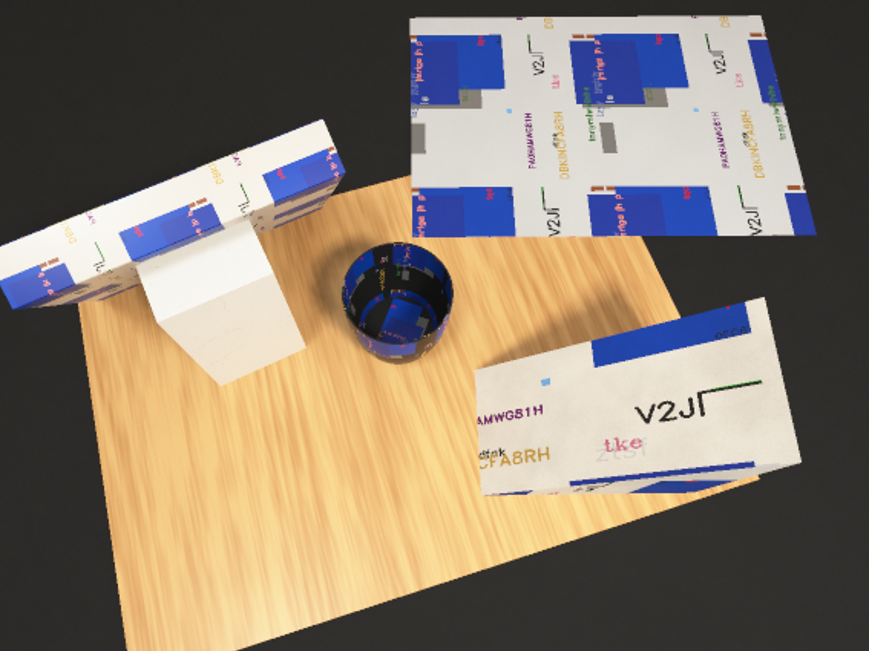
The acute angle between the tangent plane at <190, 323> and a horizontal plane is 90°.
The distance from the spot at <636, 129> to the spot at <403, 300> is 236 mm.
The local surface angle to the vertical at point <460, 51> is 90°.
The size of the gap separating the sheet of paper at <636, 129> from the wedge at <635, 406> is 101 mm.
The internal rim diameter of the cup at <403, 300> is 65 mm.
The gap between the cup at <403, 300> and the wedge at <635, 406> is 33 mm.
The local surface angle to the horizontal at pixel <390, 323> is 0°.
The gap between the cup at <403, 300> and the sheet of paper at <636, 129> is 48 mm.
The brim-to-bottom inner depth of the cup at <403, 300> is 63 mm.
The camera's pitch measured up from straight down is 21°.
